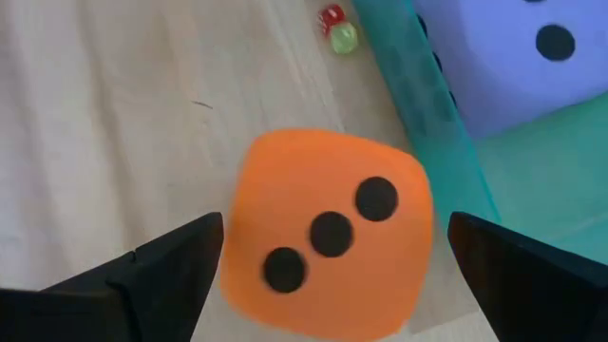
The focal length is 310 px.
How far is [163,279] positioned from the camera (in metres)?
0.071

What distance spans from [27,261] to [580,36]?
1.007 feet

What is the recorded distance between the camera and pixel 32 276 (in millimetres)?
181

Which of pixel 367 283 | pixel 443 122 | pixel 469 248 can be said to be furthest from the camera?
pixel 443 122

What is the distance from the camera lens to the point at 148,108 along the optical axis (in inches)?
7.71

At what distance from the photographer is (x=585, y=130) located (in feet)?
0.697

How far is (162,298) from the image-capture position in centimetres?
7.1

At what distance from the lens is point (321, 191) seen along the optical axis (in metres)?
0.119

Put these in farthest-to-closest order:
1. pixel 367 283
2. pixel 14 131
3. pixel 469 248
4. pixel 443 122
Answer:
pixel 14 131
pixel 443 122
pixel 367 283
pixel 469 248

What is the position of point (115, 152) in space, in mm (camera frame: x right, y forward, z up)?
(-119, 192, 13)

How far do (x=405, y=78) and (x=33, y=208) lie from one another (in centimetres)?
23.2

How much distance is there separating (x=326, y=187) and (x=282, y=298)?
0.145 ft

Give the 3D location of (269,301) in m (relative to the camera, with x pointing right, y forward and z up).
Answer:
(-0.013, 0.114, -0.047)

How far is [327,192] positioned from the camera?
0.390 feet

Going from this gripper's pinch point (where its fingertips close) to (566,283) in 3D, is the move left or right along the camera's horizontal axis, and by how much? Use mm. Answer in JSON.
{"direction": "right", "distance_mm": 44}

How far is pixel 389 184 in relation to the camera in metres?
0.120

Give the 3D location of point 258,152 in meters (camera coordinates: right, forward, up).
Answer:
(-0.018, 0.122, 0.008)

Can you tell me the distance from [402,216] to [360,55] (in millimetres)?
132

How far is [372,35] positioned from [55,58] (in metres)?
0.203

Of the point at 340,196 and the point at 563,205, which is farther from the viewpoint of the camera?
the point at 563,205

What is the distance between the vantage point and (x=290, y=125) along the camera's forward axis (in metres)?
0.201

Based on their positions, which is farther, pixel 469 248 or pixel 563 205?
pixel 563 205

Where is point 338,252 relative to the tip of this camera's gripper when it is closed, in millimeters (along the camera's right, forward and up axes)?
(2, 8, -11)

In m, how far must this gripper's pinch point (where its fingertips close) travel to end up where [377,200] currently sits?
0.021

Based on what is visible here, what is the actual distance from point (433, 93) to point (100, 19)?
212mm

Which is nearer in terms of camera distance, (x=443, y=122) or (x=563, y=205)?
(x=443, y=122)

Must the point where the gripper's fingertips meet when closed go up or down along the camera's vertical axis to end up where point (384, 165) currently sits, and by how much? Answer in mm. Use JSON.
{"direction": "up", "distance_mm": 22}
